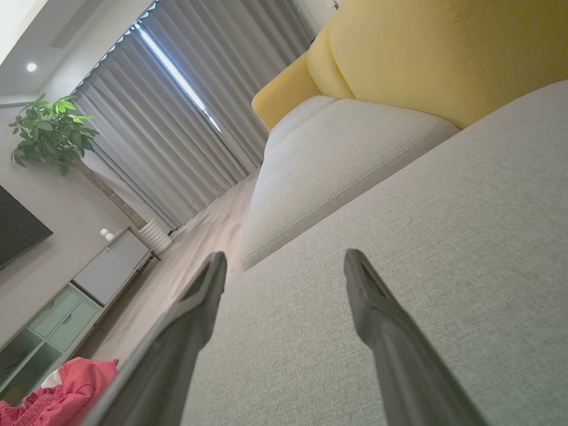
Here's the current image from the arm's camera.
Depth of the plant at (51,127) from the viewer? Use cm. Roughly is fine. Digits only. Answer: 273
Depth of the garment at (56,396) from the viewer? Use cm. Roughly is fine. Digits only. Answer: 40
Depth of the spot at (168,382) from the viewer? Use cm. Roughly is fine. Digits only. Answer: 6
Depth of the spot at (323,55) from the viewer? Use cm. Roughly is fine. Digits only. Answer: 163
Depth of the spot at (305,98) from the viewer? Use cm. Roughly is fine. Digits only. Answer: 272
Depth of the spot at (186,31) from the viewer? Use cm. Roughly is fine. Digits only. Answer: 333
